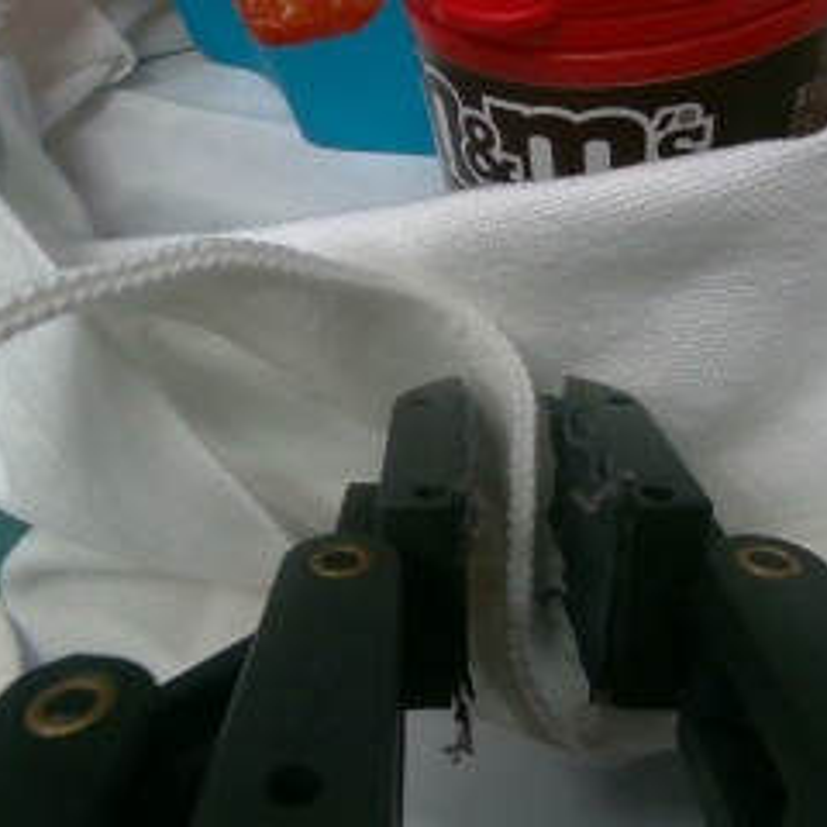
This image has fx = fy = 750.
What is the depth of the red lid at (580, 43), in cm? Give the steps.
Physical size ≈ 4.4 cm
Edge pixels: (422, 43), (787, 43)
Size in the image = 787 - 422 = 365 px
Depth = focal length × physical size / size in the image = 750 × 4.4 / 365 = 9.0 cm
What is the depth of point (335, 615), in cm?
6.3
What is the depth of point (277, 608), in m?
0.064
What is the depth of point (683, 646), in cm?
7.5
